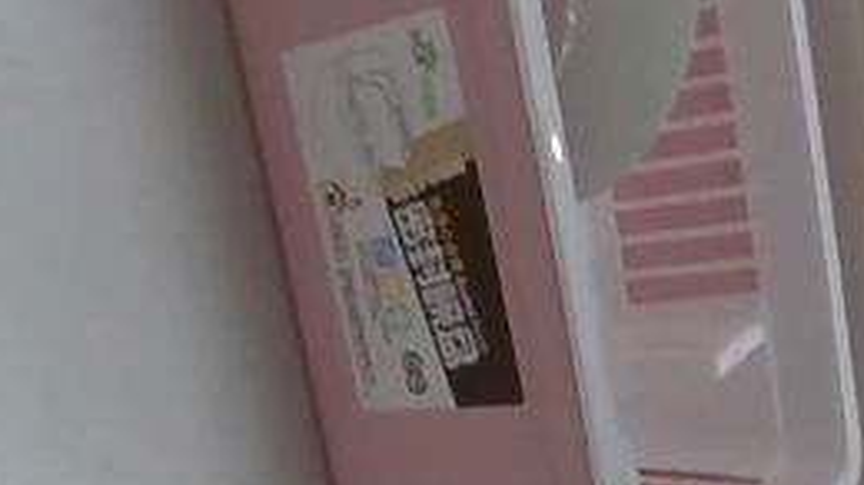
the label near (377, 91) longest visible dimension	147mm
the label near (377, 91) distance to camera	493mm
